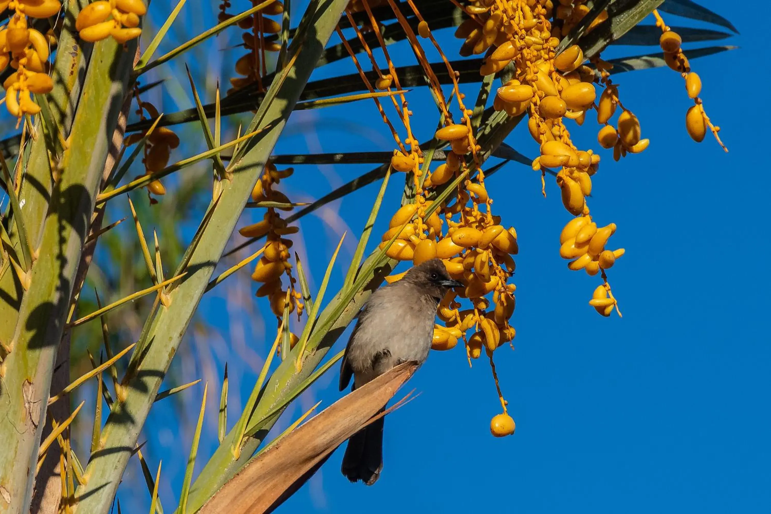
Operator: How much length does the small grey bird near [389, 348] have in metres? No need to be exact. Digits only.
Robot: 0.2
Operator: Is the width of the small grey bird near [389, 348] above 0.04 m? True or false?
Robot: true
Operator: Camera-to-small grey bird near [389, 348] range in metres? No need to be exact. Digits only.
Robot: 1.2
